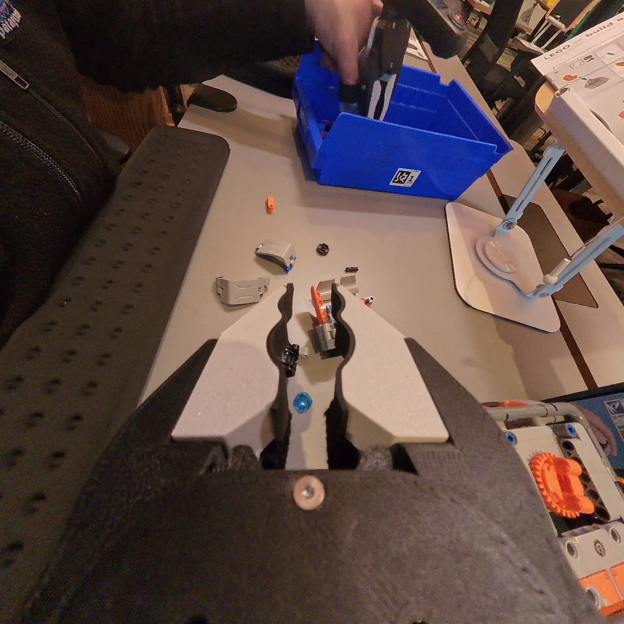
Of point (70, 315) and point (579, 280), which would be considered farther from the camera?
point (579, 280)

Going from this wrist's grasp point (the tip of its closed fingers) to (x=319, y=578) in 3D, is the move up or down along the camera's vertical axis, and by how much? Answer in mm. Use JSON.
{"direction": "down", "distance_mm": 55}

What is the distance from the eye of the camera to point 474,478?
56 millimetres

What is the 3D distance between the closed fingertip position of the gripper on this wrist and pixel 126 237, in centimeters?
21.0

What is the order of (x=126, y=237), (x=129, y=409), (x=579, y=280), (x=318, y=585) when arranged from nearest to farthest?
1. (x=318, y=585)
2. (x=129, y=409)
3. (x=126, y=237)
4. (x=579, y=280)

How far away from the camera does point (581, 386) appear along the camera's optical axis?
1.098 feet

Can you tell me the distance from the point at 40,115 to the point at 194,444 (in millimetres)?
289

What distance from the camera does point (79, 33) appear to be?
296 mm

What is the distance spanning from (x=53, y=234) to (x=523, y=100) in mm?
1248

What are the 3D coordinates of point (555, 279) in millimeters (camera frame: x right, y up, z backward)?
(313, 42, -336)

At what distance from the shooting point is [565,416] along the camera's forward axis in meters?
0.17

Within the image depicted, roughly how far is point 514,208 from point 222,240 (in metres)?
0.45

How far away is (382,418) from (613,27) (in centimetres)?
58.7

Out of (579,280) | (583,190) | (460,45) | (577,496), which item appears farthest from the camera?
(583,190)

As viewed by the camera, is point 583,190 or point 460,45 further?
point 583,190

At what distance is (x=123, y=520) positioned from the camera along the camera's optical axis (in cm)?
4.8

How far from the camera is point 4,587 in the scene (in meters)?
0.14

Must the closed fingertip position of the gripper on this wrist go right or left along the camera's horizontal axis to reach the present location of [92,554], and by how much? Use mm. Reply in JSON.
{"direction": "left", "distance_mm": 38}

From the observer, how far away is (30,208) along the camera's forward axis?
193mm

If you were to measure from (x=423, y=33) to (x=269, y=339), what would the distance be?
0.42 metres

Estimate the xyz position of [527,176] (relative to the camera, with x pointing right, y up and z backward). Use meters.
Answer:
(0.502, 0.316, -0.610)

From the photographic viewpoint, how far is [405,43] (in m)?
0.35

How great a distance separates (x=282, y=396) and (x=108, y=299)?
219 mm

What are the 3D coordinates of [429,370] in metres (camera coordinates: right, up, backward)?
(0.037, -0.018, -0.081)

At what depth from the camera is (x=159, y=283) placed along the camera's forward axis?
23.7 centimetres

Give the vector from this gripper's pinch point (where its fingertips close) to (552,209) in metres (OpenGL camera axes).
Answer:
(0.516, 0.205, -0.408)

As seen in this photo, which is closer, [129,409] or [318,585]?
[318,585]
